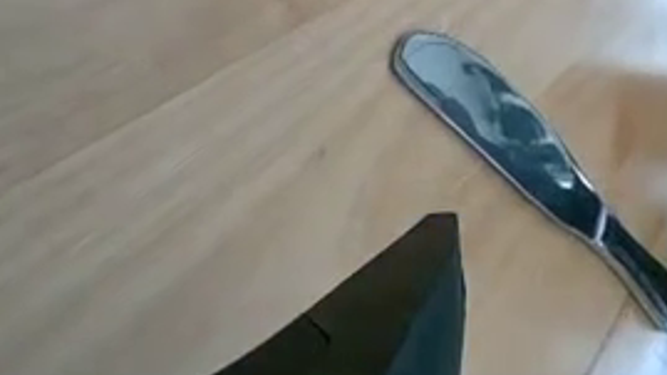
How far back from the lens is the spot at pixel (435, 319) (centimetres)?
I'd say 8.6 cm.
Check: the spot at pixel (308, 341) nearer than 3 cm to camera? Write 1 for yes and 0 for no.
0
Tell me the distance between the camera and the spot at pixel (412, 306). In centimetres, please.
7.8 cm or so.
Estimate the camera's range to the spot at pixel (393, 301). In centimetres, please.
Its depth is about 7.9 cm.
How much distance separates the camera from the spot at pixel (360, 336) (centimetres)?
I'd estimate 7.2 cm.
